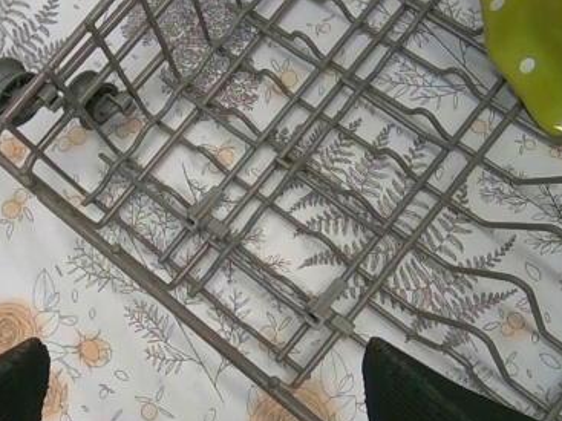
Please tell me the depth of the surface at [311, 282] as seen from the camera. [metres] approx. 0.326 m
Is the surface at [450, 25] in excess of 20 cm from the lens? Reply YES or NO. YES
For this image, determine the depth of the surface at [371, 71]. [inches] approx. 13.9 in
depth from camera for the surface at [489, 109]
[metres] approx. 0.346 m
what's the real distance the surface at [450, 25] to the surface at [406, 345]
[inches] approx. 7.1 in
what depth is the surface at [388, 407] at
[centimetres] approx. 12.6 cm
